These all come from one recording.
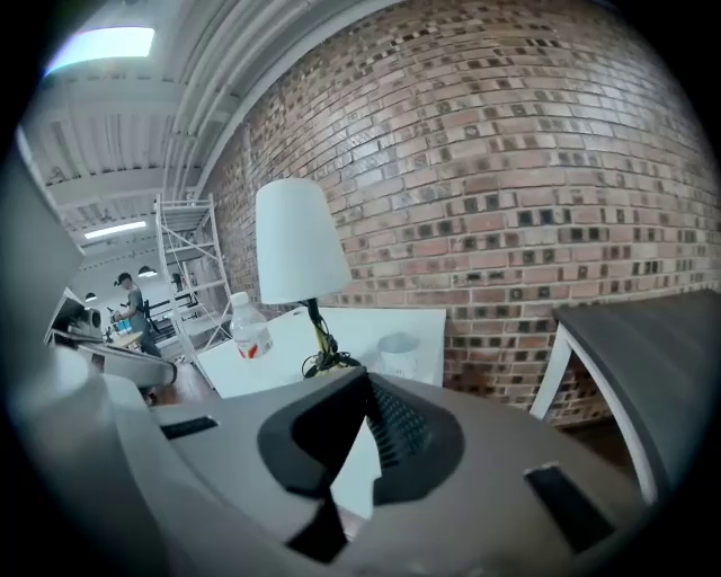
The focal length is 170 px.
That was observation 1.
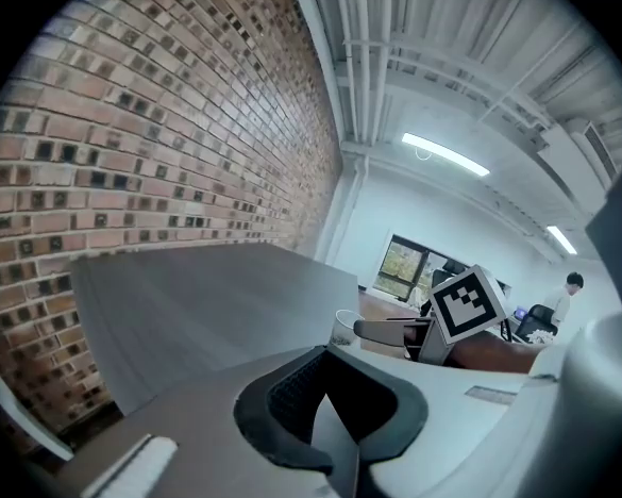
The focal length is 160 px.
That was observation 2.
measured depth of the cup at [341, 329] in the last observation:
12 inches
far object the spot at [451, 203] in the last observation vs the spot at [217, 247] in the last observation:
The spot at [451, 203] in the last observation
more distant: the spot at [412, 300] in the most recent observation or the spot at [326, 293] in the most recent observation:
The spot at [412, 300] in the most recent observation
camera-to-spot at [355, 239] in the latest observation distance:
121 inches
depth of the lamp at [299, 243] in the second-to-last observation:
8 inches
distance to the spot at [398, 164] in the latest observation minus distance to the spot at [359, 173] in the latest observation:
-21 inches
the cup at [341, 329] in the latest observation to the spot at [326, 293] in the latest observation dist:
14 inches
